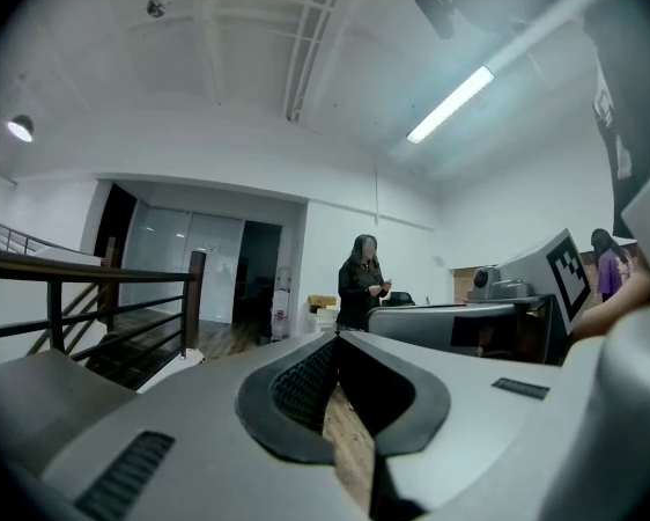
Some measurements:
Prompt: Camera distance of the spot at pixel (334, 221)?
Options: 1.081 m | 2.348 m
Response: 2.348 m

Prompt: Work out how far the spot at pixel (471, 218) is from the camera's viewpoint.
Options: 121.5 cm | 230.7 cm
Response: 230.7 cm

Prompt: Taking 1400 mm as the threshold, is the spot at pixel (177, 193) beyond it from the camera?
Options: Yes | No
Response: Yes

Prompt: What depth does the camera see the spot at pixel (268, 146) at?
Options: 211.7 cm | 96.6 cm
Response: 211.7 cm

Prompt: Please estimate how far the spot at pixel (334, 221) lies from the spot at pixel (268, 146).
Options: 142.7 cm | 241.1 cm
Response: 142.7 cm

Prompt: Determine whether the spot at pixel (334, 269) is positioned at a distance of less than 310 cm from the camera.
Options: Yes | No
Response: Yes

